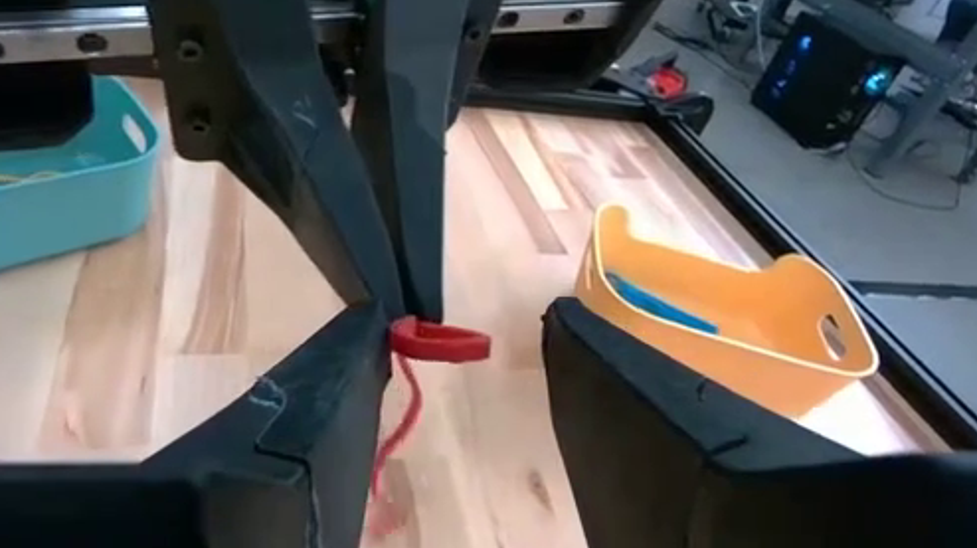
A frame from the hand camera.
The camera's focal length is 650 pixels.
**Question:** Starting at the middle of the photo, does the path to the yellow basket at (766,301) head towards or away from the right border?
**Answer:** towards

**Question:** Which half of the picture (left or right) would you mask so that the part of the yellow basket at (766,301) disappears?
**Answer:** right

